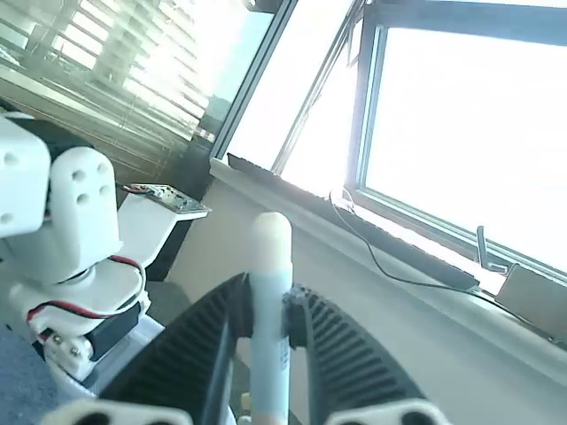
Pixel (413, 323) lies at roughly 48.4 centimeters from the camera.
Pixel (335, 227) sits 54.8 centimeters from the camera.
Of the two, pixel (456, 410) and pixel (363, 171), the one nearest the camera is pixel (456, 410).
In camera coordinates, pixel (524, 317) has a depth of 41.5 centimeters.
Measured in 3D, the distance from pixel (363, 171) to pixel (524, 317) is 66.5 centimeters.
